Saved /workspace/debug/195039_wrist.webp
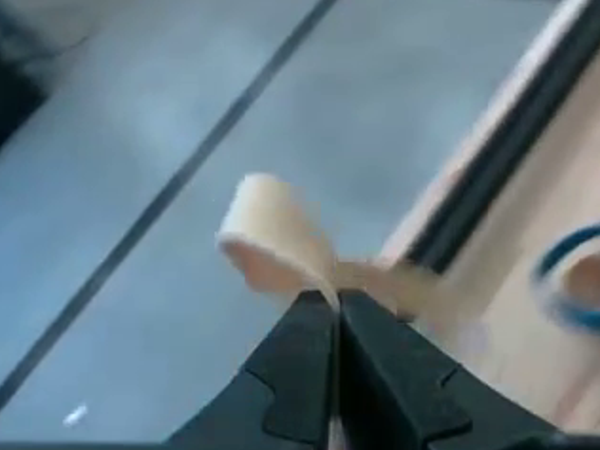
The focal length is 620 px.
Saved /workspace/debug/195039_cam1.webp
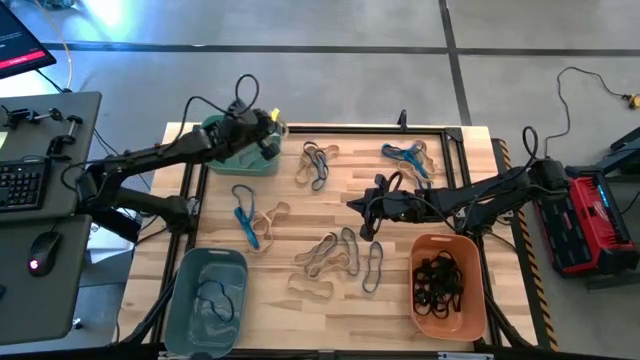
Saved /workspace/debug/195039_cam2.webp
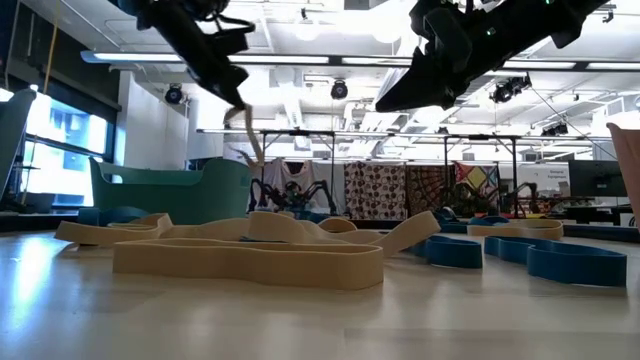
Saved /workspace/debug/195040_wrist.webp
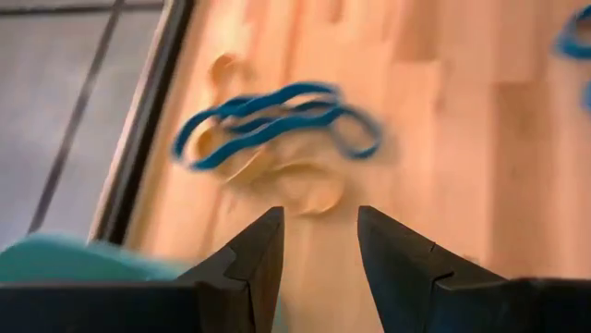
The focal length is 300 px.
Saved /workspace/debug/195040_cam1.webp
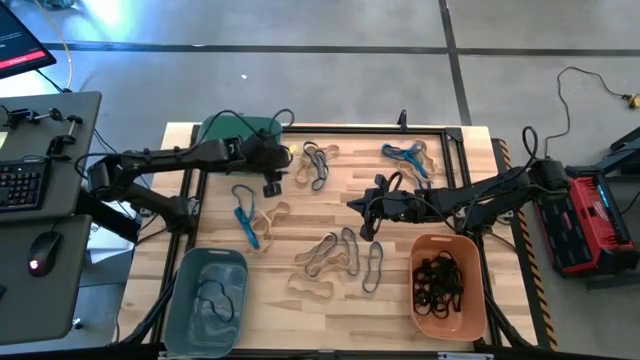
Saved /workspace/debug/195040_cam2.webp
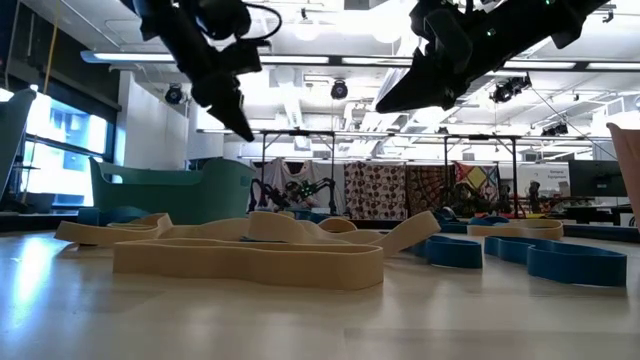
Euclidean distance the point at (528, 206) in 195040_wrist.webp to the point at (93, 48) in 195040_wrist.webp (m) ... 2.19
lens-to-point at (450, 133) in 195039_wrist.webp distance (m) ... 1.56
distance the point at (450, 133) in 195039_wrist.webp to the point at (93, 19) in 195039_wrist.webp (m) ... 2.02
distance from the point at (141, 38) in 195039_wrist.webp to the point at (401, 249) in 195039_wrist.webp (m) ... 2.43
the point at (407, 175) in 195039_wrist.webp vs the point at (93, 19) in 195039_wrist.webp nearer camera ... point at (407, 175) in 195039_wrist.webp
